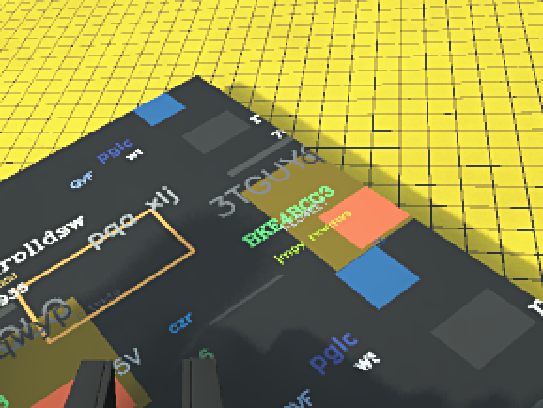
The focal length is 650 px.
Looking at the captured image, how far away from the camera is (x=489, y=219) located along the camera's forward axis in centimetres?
20.9

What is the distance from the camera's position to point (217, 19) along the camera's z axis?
1.035 ft

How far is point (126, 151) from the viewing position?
22.2 centimetres

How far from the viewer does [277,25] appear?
0.306 m

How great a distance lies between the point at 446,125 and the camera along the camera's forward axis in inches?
9.57

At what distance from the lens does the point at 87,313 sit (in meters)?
0.172

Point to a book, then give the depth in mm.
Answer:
[327, 393], 150 mm

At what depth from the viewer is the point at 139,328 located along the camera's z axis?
16.7 cm

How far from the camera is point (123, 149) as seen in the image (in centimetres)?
22.2
